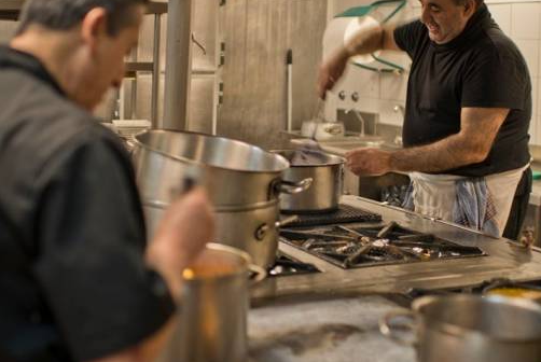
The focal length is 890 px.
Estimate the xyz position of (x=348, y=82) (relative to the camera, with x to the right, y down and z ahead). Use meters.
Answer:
(0.55, -0.70, 6.35)

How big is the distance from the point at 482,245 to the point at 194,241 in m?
1.55

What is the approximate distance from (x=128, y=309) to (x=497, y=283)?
1121 mm

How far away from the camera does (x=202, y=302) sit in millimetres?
1512

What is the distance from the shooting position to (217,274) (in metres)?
1.56

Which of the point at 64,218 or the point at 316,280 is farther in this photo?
the point at 316,280

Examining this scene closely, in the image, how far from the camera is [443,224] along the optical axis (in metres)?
2.98

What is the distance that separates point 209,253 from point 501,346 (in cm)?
64

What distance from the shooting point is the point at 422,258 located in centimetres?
247

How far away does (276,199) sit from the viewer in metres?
2.17

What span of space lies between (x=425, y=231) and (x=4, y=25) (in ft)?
11.0

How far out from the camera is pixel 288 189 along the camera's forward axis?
215cm

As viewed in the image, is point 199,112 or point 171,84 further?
point 199,112

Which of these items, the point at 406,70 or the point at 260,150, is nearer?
the point at 260,150

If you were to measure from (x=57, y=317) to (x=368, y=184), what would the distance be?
407 cm

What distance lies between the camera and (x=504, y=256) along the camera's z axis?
254cm

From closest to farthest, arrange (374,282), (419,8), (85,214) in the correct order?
(85,214) → (374,282) → (419,8)

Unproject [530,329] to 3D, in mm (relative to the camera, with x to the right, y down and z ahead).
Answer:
(411, 234, 1406)

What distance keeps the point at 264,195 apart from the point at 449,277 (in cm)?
54

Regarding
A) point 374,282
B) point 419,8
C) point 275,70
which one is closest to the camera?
point 374,282

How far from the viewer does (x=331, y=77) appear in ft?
12.3

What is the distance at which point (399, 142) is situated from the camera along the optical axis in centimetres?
561

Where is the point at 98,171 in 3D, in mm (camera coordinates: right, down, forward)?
(-230, -12, 1195)
